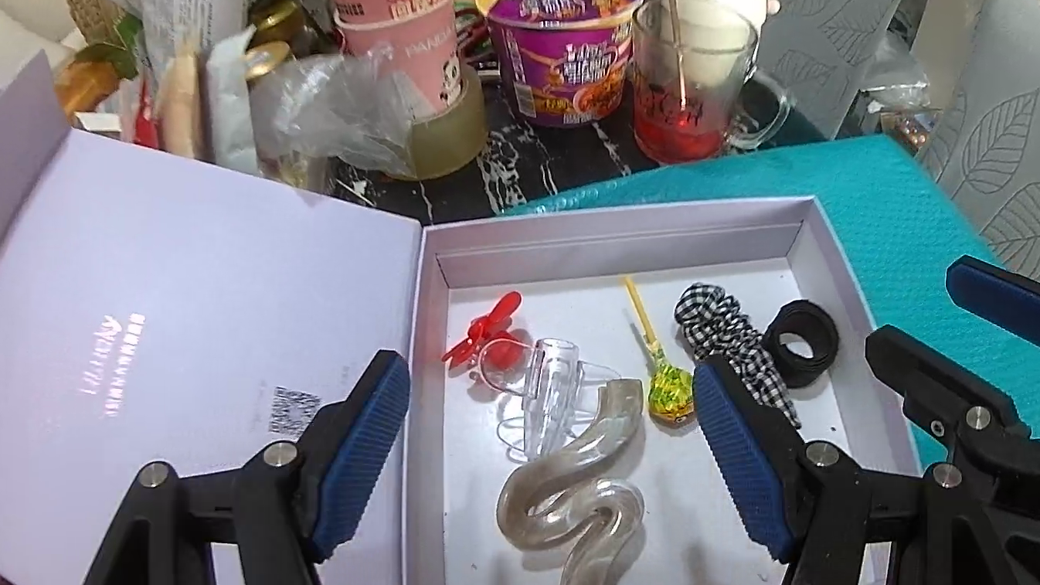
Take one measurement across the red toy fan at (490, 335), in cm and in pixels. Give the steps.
True span ~ 2.9 cm
Endpoints: (473, 320), (517, 358)
Span in pixels = sqrt((517 - 473)**2 + (358 - 320)**2) = 58 px
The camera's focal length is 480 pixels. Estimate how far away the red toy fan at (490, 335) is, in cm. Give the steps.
Depth = focal length * true span / span in pixels = 480 * 2.9 / 58 = 24.0 cm
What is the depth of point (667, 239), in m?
0.260
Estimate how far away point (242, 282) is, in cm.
17.3
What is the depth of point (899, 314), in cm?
24.6
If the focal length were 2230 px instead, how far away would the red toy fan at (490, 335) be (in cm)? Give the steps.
Depth = focal length * true span / span in pixels = 2230 * 2.9 / 58 = 111.5 cm
